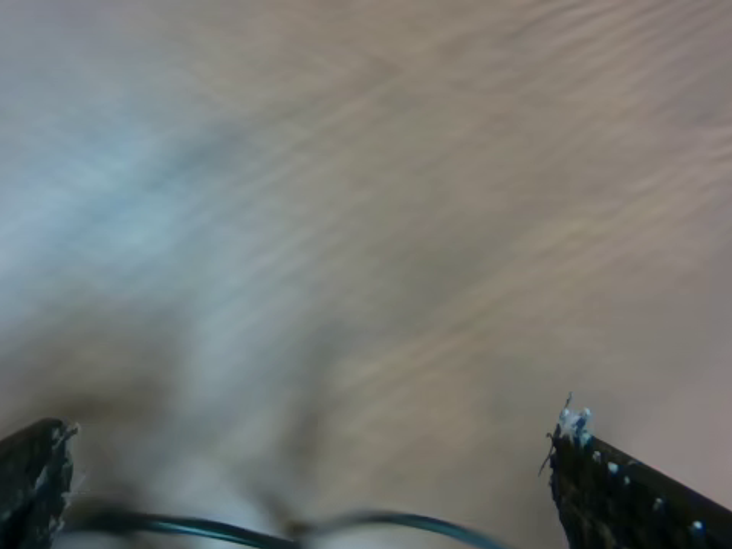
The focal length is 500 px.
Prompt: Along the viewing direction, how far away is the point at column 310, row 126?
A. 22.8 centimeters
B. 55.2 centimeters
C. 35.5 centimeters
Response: A. 22.8 centimeters

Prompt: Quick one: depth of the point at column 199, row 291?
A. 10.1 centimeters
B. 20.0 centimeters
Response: B. 20.0 centimeters

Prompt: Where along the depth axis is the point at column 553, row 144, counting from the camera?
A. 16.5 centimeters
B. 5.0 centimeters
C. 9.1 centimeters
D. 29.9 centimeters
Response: D. 29.9 centimeters

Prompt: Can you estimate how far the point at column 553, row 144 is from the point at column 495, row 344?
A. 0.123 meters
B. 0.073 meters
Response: A. 0.123 meters

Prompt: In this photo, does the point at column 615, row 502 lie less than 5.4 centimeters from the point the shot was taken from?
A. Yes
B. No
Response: B. No

